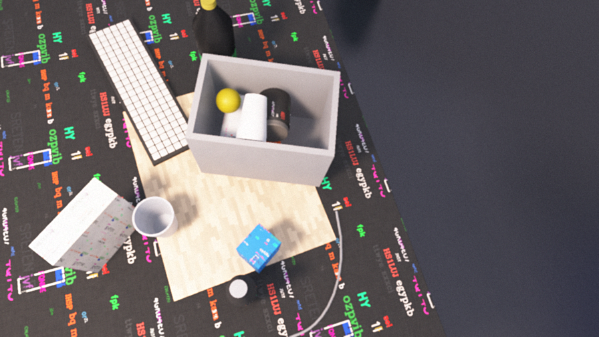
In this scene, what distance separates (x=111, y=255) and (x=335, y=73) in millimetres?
653

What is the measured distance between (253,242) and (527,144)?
73.63 inches

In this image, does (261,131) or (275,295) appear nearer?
(261,131)

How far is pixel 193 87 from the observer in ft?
3.44

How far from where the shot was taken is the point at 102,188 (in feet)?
2.42

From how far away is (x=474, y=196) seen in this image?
6.445 ft

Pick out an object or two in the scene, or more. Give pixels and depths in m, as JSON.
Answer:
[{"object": "cup", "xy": [155, 218], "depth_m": 0.917}, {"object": "jar", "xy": [277, 114], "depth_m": 0.856}, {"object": "box", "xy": [87, 230], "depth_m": 0.720}]

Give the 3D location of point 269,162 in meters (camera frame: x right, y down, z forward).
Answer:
(-0.067, -0.014, 0.850)

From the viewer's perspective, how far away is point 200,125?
84.0 centimetres

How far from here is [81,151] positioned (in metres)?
0.96

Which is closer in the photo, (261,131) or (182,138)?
(261,131)

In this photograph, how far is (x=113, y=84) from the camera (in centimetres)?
101.4

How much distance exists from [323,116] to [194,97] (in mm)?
330

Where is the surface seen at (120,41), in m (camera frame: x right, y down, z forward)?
(-0.490, -0.348, 1.056)

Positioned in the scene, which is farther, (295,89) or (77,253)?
(295,89)

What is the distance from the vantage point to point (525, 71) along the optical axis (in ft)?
7.37

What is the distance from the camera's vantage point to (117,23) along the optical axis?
3.528 ft

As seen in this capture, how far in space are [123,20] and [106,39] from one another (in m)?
0.07
